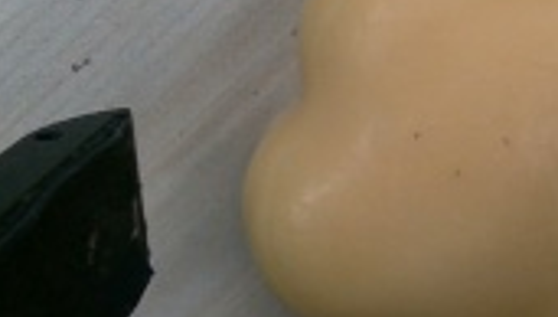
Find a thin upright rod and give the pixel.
There isn't a thin upright rod in this view.
Locate a pale orange flower-shaped soap with one point.
(497, 178)
